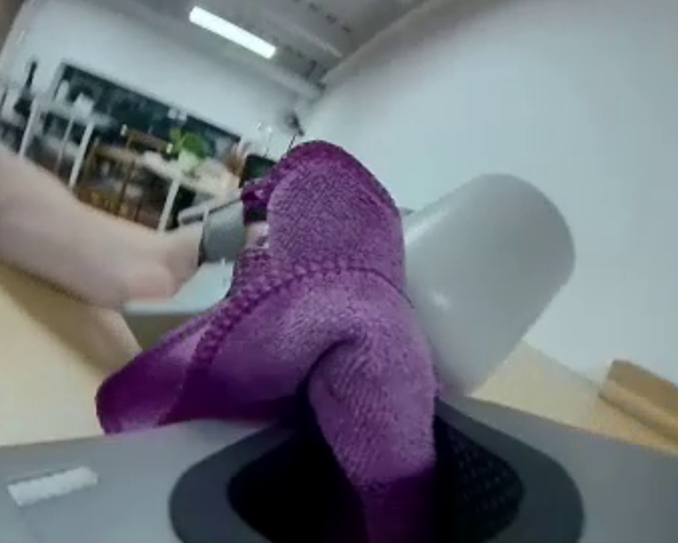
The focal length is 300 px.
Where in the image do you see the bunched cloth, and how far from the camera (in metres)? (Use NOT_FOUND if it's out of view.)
329,323, 0.080 m
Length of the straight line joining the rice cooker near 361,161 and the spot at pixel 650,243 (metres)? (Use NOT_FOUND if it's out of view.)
NOT_FOUND
